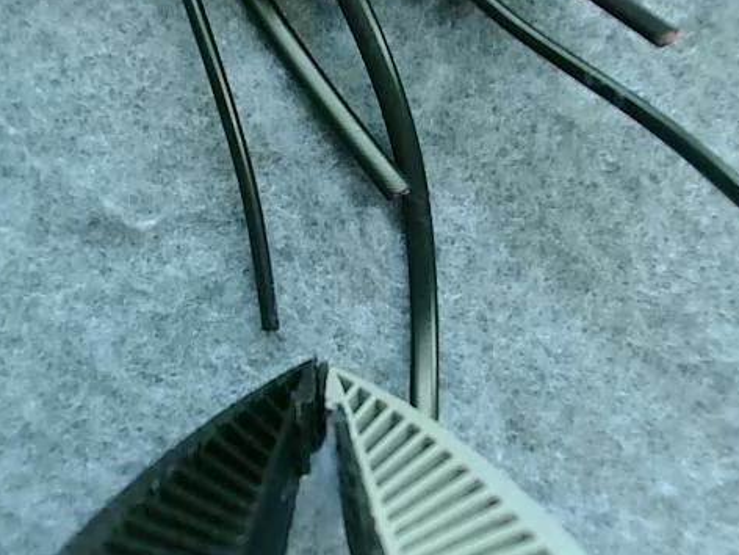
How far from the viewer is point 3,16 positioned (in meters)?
0.13

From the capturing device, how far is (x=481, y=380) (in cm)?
13.2

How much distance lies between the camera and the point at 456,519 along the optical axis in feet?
0.29

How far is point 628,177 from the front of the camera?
0.14m

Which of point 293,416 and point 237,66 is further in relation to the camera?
point 237,66

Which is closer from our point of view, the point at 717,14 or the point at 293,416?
the point at 293,416

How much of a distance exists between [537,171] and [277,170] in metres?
0.05

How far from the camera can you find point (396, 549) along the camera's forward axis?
85 millimetres

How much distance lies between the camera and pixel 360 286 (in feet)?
0.44

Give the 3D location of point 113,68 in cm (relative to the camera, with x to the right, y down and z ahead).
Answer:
(-4.8, -3.9, 13.4)

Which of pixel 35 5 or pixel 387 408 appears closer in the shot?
pixel 387 408

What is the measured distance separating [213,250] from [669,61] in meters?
0.09

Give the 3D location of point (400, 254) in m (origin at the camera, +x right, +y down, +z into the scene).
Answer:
(0.006, -0.004, 0.134)

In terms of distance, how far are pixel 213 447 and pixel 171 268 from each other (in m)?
0.04

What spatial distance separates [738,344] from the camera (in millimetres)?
134

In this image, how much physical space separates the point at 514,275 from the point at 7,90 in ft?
0.33

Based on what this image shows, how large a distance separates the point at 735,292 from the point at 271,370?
8.9cm

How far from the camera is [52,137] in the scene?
13.2 cm

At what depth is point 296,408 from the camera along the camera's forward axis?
116 mm

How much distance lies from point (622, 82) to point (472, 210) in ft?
0.12

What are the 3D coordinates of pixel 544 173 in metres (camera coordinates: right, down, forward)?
(0.033, -0.020, 0.135)
